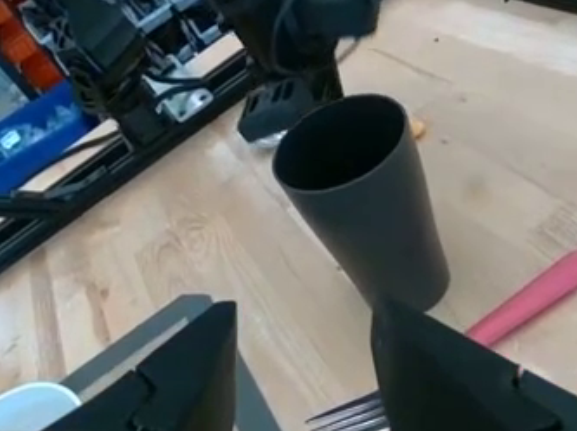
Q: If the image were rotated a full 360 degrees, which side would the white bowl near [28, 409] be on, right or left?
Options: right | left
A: left
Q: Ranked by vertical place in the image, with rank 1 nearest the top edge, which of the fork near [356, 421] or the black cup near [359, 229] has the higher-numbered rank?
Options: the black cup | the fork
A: the fork
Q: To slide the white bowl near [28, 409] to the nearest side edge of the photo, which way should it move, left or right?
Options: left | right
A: left
